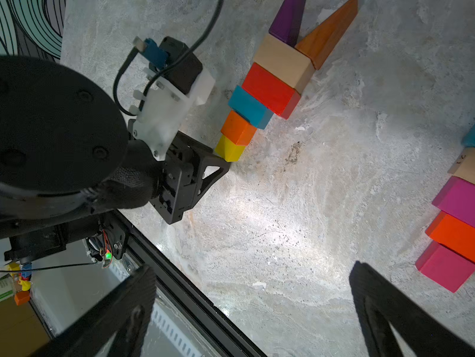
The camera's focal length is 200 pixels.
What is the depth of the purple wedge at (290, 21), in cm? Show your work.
True size ≈ 3.1 cm
Opposite edges: (275, 17), (301, 24)
Size in the image = sqrt((301 - 275)^2 + (24 - 17)^2) = 27 px
Distance = focal length * true size / size in the image = 200 * 3.1 / 27 = 23.0 cm
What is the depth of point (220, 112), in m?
0.278
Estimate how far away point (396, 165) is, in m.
0.198
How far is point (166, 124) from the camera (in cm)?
18.7
